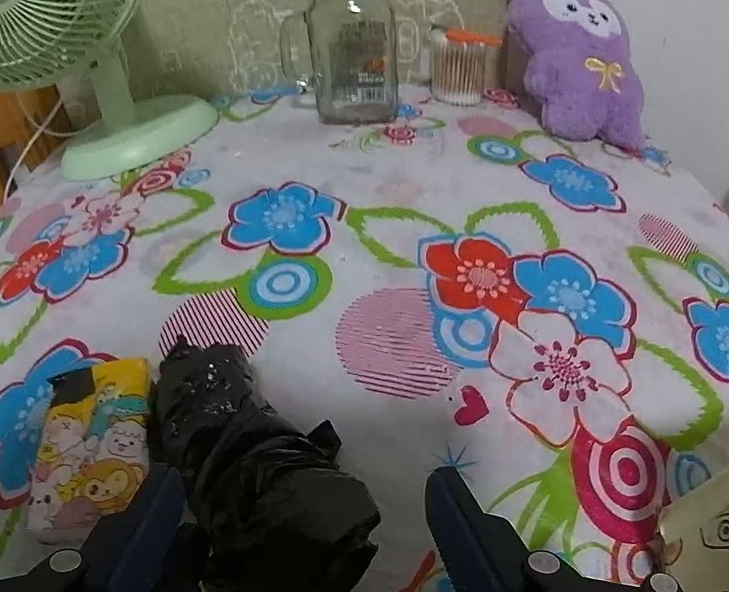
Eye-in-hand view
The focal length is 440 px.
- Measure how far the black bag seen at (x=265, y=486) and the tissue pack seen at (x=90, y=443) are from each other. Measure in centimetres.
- around 7.6 centimeters
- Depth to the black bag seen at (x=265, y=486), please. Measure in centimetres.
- around 10.0 centimeters
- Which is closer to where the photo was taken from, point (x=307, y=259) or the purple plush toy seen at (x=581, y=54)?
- point (x=307, y=259)
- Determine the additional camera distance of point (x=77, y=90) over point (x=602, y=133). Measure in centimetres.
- around 7.1 centimeters
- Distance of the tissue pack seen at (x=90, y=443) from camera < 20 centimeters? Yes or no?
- yes
